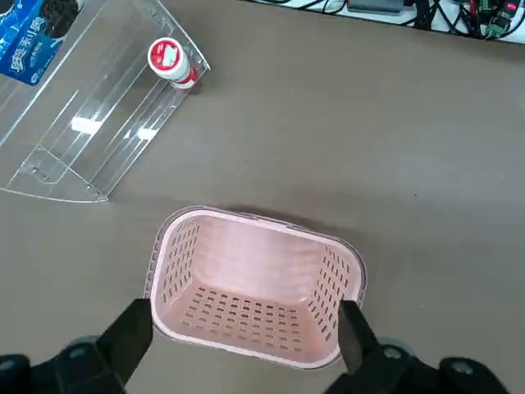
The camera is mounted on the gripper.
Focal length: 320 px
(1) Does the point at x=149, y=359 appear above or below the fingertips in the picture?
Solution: below
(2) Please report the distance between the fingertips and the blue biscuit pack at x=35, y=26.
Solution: 38.2 centimeters
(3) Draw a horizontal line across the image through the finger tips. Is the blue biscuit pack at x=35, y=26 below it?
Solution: no
